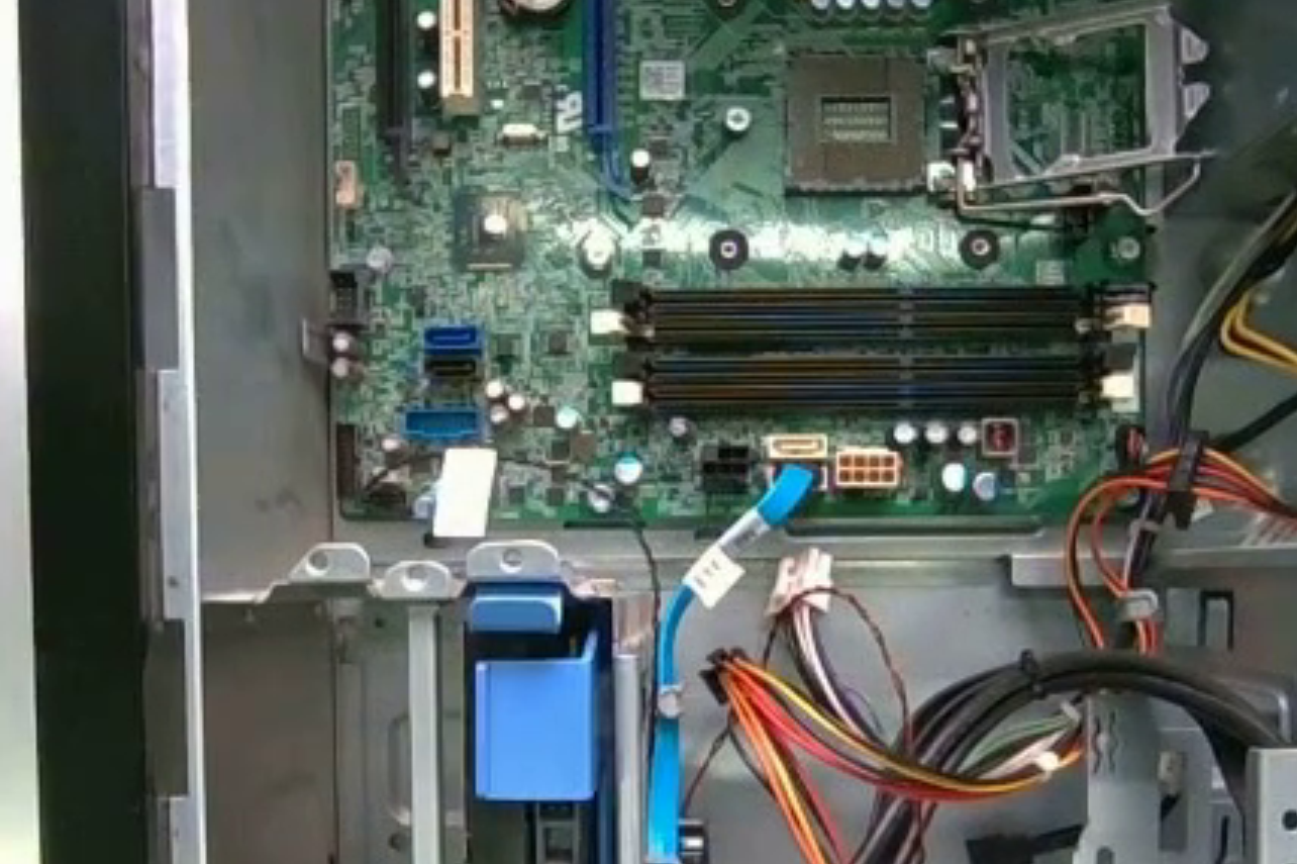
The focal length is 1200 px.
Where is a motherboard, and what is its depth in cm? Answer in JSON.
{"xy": [740, 171], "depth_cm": 36.4}
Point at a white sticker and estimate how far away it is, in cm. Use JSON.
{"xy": [465, 483], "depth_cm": 30.8}
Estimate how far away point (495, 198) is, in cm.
36.4
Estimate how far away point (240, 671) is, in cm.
30.1
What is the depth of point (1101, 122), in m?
0.360
